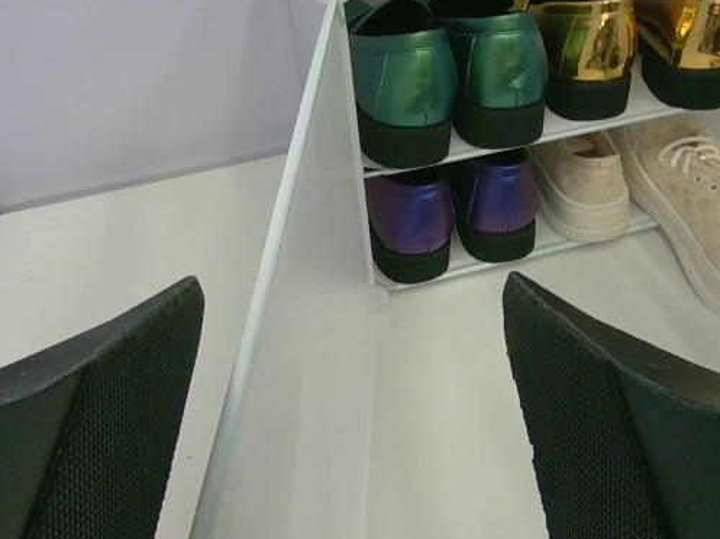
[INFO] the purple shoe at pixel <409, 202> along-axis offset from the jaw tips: 252 millimeters
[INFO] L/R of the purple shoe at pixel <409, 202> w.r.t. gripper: Right
